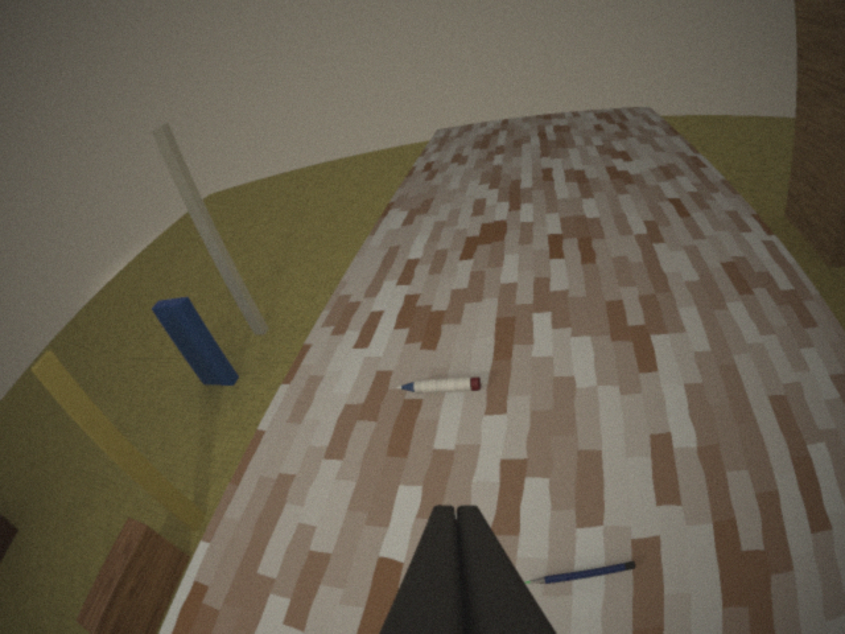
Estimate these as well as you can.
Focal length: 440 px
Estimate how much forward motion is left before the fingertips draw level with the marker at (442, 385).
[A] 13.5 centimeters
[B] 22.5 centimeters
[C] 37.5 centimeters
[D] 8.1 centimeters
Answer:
[C] 37.5 centimeters
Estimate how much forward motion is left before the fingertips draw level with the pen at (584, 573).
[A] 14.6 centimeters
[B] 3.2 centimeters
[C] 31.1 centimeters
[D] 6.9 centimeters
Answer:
[A] 14.6 centimeters
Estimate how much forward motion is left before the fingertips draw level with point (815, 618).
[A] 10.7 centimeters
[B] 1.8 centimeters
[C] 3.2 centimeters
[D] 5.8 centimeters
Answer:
[C] 3.2 centimeters
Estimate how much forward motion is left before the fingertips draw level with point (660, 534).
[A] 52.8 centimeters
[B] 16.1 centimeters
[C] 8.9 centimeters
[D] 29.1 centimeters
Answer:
[B] 16.1 centimeters
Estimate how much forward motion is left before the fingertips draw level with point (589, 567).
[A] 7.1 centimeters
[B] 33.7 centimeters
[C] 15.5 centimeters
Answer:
[C] 15.5 centimeters
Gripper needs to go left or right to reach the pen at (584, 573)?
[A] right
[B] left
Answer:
[A] right
